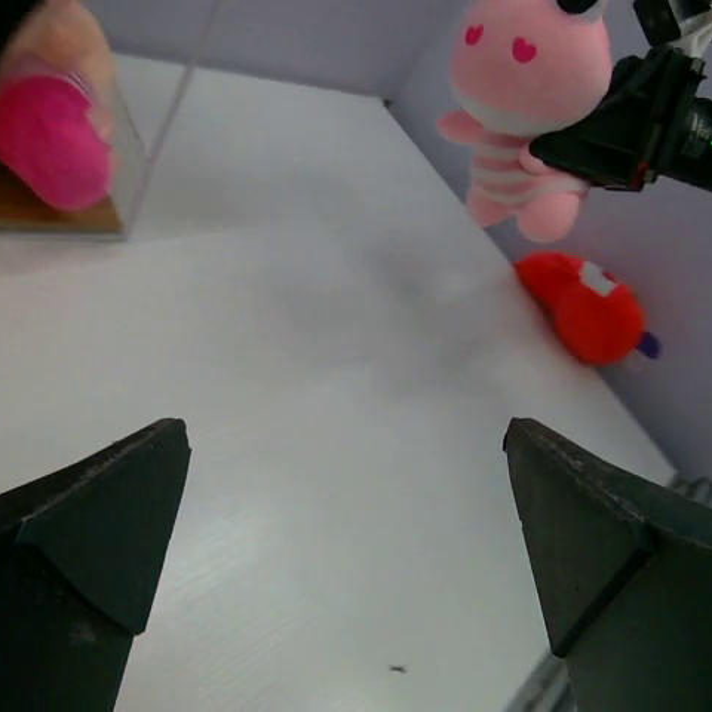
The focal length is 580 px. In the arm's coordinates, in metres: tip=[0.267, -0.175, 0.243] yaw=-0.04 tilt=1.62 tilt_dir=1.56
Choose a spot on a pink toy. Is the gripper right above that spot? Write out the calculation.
Pink toy: pixel (531, 66)
Spot straight below the gripper: (135, 661)
Offset right in the picture ≈ 0.115 m
Offset up in the picture ≈ 0.323 m
Picture right, in the arm's axes = (cos(yaw), sin(yaw)) = (cos(-0.04), sin(-0.04)) = (0.999, -0.040)
Picture up, in the arm's axes = (-sin(yaw), cos(yaw)) = (0.040, 0.999)
Move = offset right × picture right + offset up × picture up = 0.115 × (0.999, -0.040) + 0.323 × (0.040, 0.999) = (0.128, 0.318) m
Target = tip + move = (0.267, -0.175) + (0.128, 0.318) = (0.395, 0.143) m
Length of the move = √(0.128² + 0.318²) = 0.343 m
Lined up (within 0.02 m)? 0.343 ≥ 0.02, so no
